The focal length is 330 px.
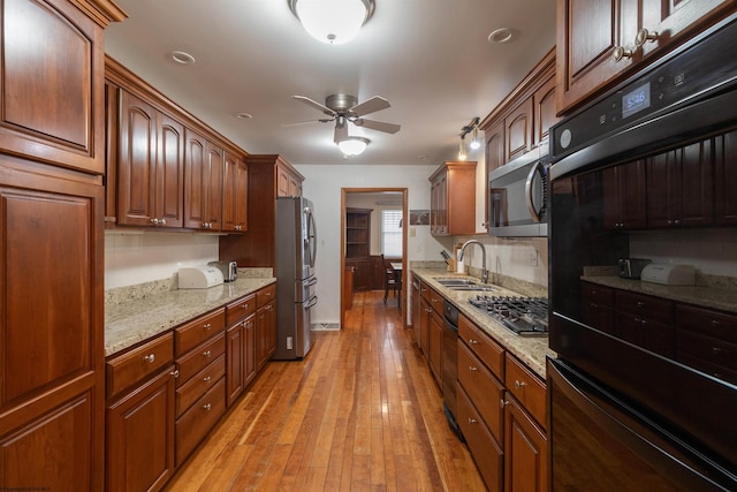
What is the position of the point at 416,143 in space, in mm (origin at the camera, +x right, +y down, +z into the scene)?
(541, -1160, 3746)

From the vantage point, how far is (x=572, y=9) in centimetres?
95

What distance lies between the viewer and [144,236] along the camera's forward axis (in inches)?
99.6

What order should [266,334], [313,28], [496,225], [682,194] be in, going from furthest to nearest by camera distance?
[266,334]
[496,225]
[313,28]
[682,194]

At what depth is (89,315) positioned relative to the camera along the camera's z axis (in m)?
1.20

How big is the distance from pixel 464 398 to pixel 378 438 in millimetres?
669

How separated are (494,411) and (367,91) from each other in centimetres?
219

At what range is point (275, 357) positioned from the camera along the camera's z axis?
3619 mm

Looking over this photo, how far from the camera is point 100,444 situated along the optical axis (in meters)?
1.25

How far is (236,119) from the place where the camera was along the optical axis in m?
3.02

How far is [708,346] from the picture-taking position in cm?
52

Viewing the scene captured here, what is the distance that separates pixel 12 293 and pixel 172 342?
33.9 inches

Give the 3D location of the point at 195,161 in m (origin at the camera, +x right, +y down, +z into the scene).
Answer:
(-1.37, -0.67, 2.62)

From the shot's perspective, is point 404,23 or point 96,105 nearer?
point 96,105

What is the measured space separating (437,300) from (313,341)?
213cm

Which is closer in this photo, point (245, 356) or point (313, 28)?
point (313, 28)

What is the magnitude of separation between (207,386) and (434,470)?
58.6 inches

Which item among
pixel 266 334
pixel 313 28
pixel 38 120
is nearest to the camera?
pixel 38 120

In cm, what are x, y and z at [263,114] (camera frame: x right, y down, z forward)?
(-92, -115, 290)

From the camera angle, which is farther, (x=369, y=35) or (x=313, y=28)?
(x=369, y=35)

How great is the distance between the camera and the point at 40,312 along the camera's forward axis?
1.03 metres

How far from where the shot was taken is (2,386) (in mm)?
922

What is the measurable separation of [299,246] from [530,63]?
2.57 m
